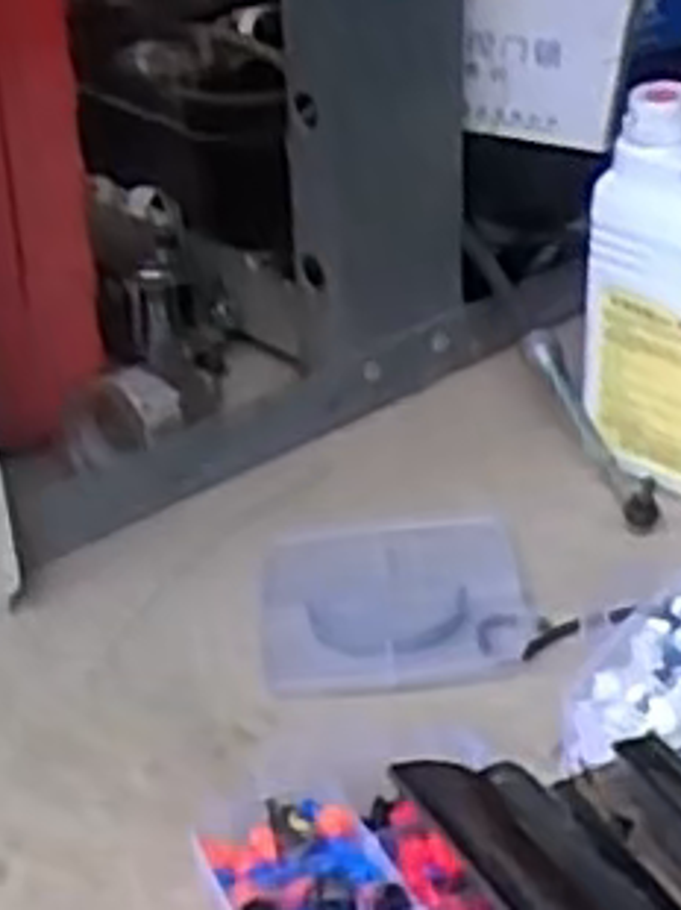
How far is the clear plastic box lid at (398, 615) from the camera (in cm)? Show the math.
Edges: (260, 618), (529, 595)
Real size ≈ 15.8 cm
Size in the image = √((529 - 260)² + (618 - 595)²) = 270 px
Focal length ≈ 1670 px
Distance from the camera = focal length · real size / size in the image = 1670 · 15.8 / 270 = 97.7 cm
